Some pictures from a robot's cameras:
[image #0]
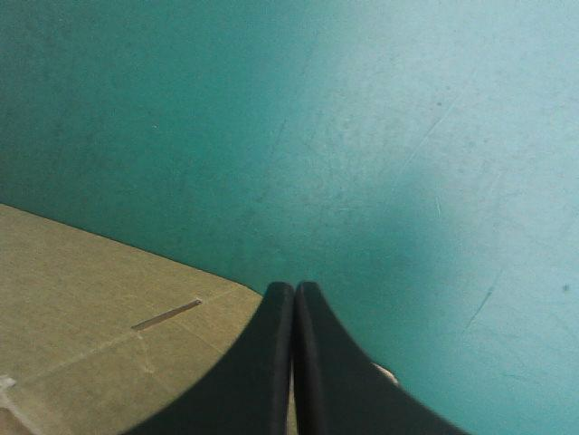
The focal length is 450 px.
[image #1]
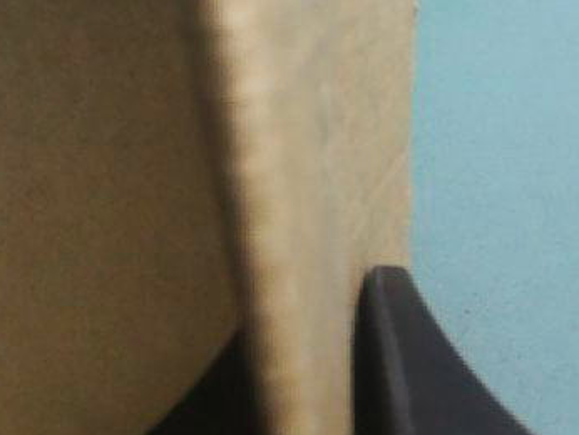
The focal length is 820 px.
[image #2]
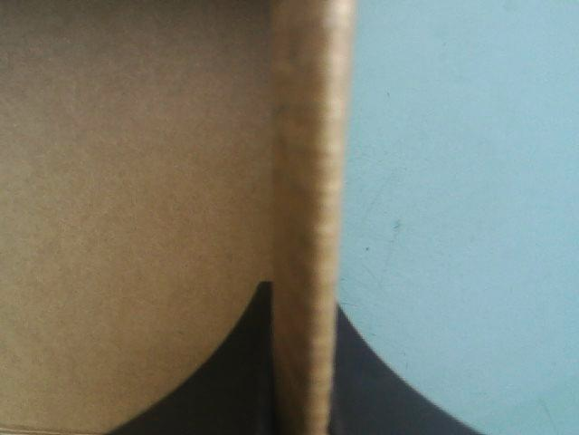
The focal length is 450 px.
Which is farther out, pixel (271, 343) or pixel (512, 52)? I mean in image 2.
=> pixel (512, 52)
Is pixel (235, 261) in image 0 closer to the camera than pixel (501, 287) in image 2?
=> yep
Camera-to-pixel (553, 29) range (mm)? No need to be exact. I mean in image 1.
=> 470
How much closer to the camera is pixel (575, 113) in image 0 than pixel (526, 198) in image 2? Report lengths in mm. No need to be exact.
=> 200
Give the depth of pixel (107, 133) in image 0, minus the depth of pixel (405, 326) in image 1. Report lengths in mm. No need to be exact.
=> 196
